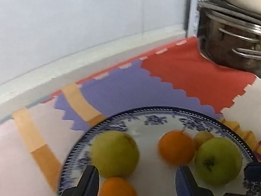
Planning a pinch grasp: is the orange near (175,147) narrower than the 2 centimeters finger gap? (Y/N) N.
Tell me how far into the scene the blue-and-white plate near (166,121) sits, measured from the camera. 26.4 centimeters.
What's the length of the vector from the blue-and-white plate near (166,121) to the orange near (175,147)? 6.4 centimeters.
